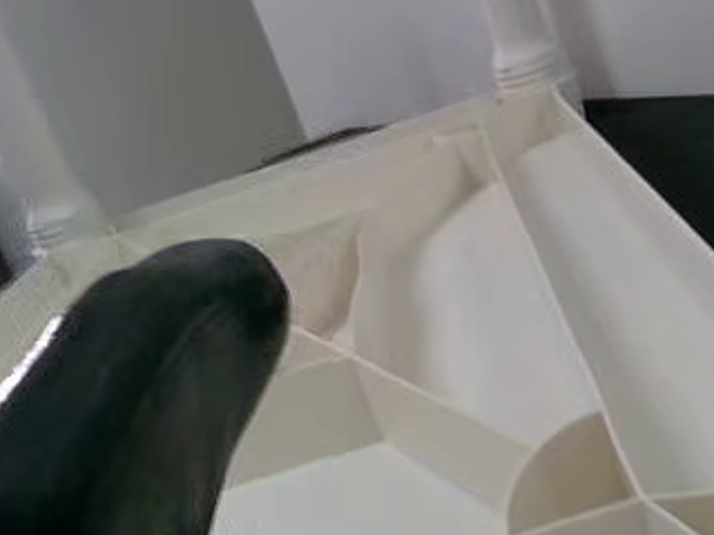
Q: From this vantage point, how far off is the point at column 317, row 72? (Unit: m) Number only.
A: 0.85
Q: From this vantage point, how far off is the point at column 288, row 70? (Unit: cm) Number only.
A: 88
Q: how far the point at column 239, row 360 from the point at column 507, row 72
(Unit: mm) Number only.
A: 539
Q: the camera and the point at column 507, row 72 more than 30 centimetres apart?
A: Yes
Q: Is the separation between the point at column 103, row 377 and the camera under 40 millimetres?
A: No
